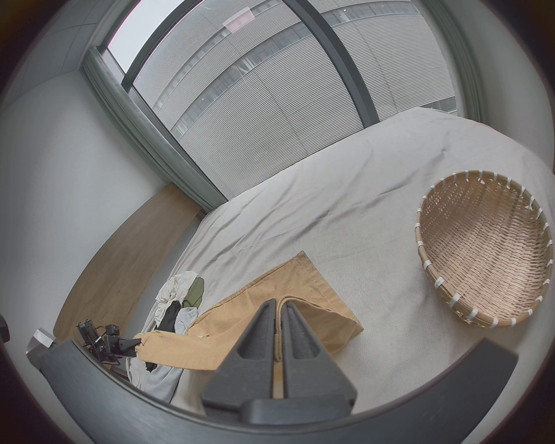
Question: Pixel 222,284: more than 100 centimeters from the lens or not?
Answer: no

Question: depth check: pixel 183,205 vs pixel 358,347, which is farther
Answer: pixel 183,205

Question: Where along the depth axis is pixel 407,176, counting from the camera? (Unit: centimetres) Number only.
Answer: 34.0

Question: Which is further off, pixel 301,289 or pixel 387,177?
Answer: pixel 387,177

